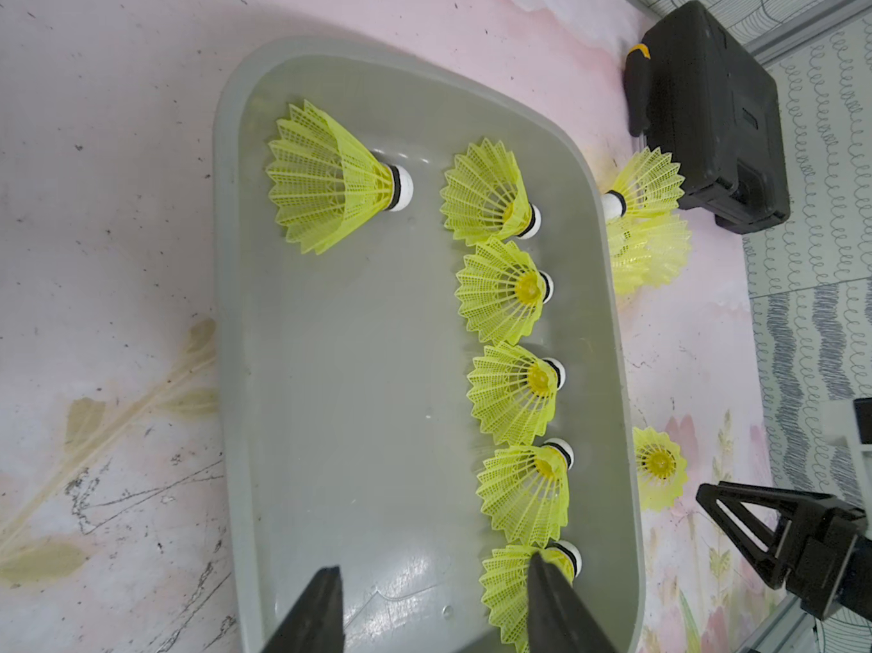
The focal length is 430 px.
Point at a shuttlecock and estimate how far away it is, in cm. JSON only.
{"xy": [337, 185], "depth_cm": 20.8}
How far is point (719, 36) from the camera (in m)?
0.466
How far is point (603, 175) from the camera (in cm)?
42.8
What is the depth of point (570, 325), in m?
0.329
